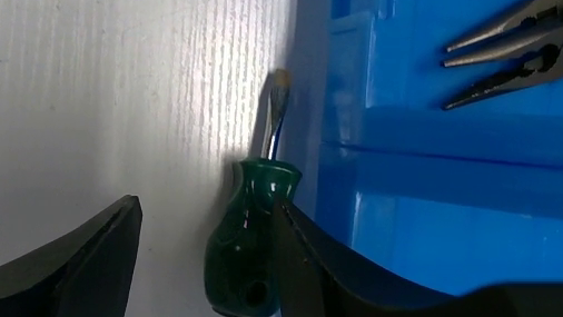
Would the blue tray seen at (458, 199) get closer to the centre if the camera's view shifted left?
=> No
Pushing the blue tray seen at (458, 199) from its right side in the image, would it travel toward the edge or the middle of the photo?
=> The middle
